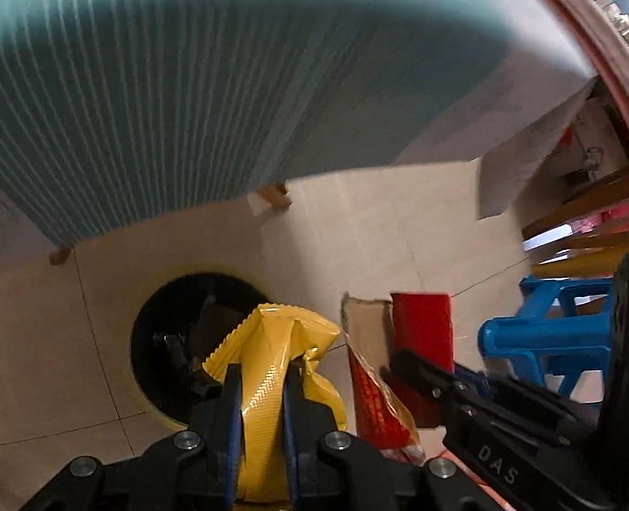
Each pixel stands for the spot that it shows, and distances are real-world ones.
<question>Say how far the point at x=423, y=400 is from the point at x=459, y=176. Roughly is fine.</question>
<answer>Somewhere around 39 inches.</answer>
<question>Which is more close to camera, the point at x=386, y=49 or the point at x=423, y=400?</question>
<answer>Closer: the point at x=386, y=49</answer>
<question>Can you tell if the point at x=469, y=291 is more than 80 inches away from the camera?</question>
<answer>nope</answer>
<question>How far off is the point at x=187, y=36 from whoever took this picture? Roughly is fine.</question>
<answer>The depth is 3 inches.</answer>
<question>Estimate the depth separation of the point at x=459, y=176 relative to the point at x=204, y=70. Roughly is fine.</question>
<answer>Roughly 37 inches farther from the camera.</answer>
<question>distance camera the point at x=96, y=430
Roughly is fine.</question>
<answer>Its depth is about 21 inches.</answer>
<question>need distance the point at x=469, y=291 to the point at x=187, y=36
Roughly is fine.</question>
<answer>approx 40 inches</answer>
